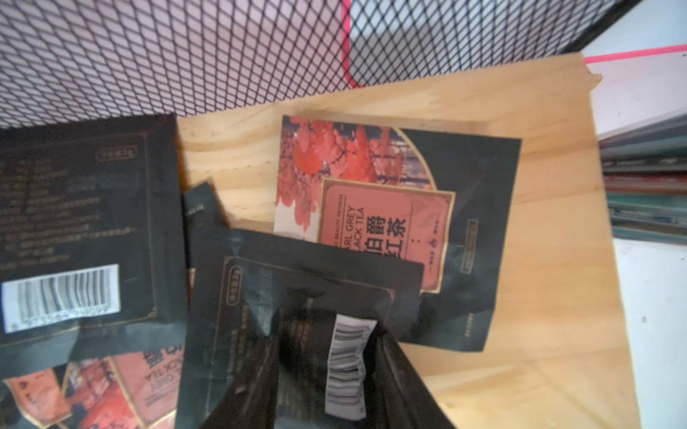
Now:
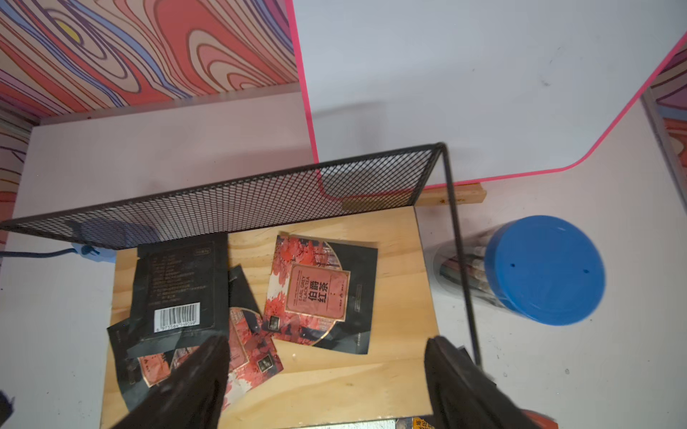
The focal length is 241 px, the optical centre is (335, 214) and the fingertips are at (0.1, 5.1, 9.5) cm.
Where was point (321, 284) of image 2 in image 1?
[391, 223]
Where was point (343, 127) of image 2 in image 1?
out of view
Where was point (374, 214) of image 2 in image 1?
[497, 72]
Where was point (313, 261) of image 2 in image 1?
[370, 174]
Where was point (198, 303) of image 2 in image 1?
[114, 266]
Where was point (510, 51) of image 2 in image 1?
out of view
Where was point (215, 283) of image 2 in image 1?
[153, 222]
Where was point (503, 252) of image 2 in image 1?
out of view
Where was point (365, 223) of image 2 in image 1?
[479, 90]
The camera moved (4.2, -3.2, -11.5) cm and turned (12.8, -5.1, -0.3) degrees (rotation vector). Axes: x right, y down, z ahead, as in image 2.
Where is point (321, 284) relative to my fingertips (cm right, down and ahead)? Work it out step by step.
In image 1: (391, 223)
Lens distortion: small
Corrected for the turn = (391, 223) rotated by (-12.8, 5.1, 0.3) degrees = (416, 280)
Shift in x = 416 - 321 = 95 px
Pixels from centre = 416 - 335 = 81 px
Depth = (focal length * move right - pixels from centre * move ahead) / shift = (241 * 4.2 - 81 * (-11.5)) / 95 = (1012.2 - (-931.5)) / 95 = 1943.7 / 95 = 20.5 cm
Right of the camera ~ -1.2 cm
Down from the camera ~ 5.5 cm
Offset = (right, down, depth) - fingertips = (-1.2, 5.5, 20.5) - (0.1, 5.1, 9.5) = (-1.3, 0.4, 11.0) cm
Between the fingers? no
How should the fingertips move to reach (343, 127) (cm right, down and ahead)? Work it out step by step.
In image 1: out of view, so can't triangulate
Estimated depth ~ 25.5 cm
Right of the camera ~ 0.9 cm
Down from the camera ~ -8.7 cm
Offset = (right, down, depth) - fingertips = (0.9, -8.7, 25.5) - (0.1, 5.1, 9.5) = (0.8, -13.8, 16.0) cm
Between the fingers? no
